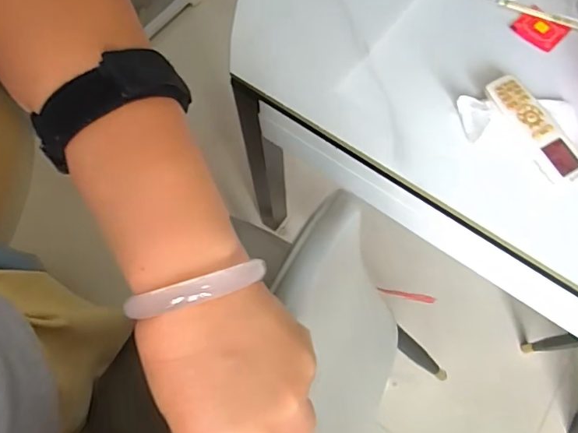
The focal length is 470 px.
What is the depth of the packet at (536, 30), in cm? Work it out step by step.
Endpoints: (516, 16), (560, 42)
True span ≈ 7.3 cm
Span in pixels = sqrt((560 - 516)^2 + (42 - 16)^2) = 51 px
Depth = focal length * true span / span in pixels = 470 * 7.3 / 51 = 67.3 cm
